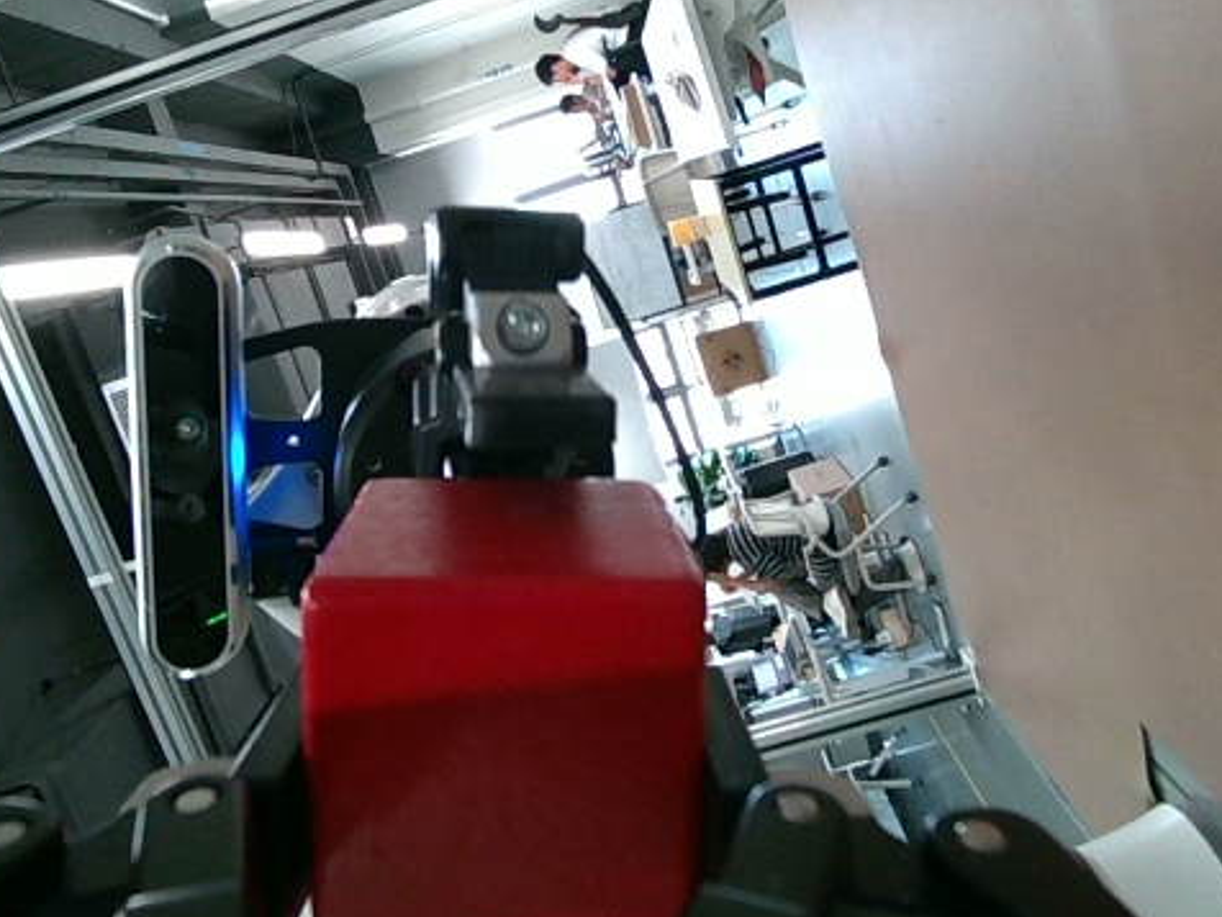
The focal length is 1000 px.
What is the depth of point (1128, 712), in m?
0.842
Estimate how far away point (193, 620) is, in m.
0.272
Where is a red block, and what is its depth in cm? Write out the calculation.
Position in the image: (509, 630)
Opposite edges: (306, 712), (702, 712)
Span in pixels = 702 - 306 = 396 px
True span ~ 4.8 cm
Distance = focal length * true span / span in pixels = 1000 * 4.8 / 396 = 12.1 cm
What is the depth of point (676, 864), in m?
0.124
